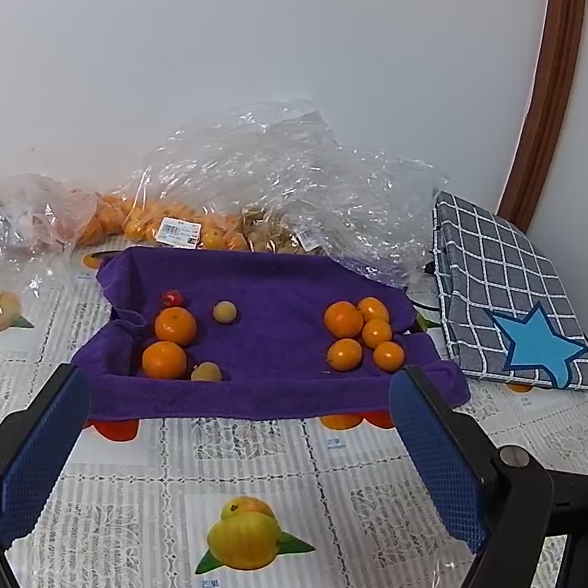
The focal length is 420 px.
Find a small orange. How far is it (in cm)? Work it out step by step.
Location: (164, 359)
Edge pixels: (141, 360), (186, 360)
Size in the image = 186 - 141 = 45 px
True size ≈ 4.1 cm
Depth = focal length × true size / size in the image = 420 × 4.1 / 45 = 38.3 cm
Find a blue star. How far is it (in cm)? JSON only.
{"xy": [534, 343], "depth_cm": 44.1}
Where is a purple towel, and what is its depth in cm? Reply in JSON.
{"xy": [271, 356], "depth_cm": 42.2}
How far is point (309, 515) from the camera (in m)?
0.280
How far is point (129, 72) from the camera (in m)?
0.555
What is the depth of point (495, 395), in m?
0.393
